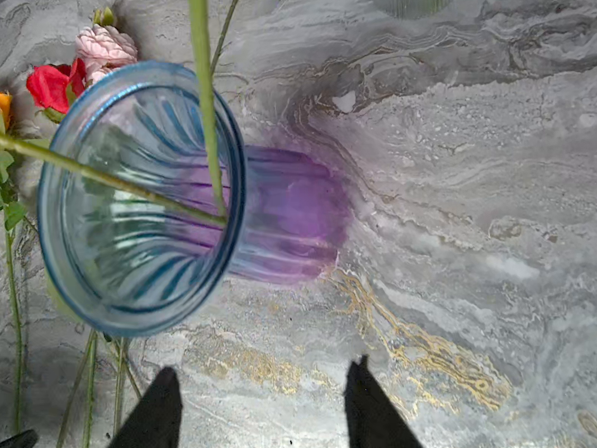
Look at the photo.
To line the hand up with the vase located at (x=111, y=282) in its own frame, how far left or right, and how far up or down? left: 6.0 centimetres and down: 2.0 centimetres
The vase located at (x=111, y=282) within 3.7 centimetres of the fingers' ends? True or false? false
